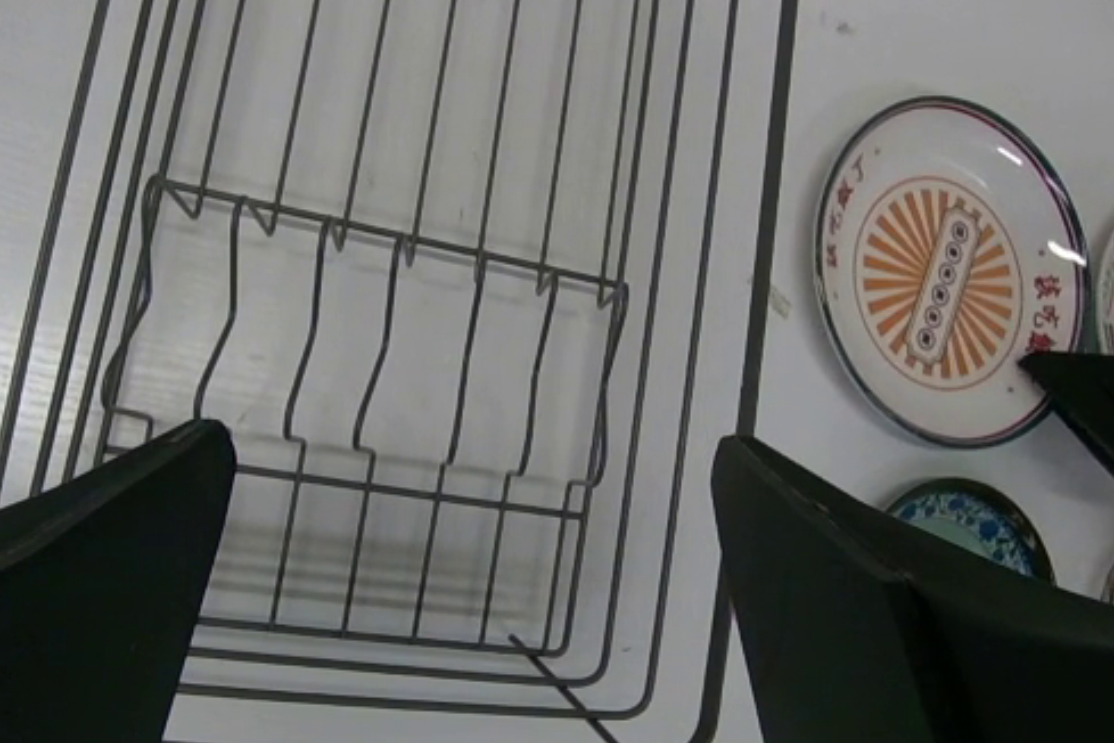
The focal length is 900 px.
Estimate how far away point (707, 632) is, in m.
0.450
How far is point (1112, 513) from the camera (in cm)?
55.3
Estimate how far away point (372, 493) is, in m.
0.399
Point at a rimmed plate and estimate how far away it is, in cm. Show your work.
Location: (951, 245)
Edge pixels: (932, 99), (971, 445)
Size in the image = sqrt((971 - 932)^2 + (445 - 99)^2) = 348 px
Real size ≈ 20.7 cm
Distance = focal length * real size / size in the image = 900 * 20.7 / 348 = 53.5 cm
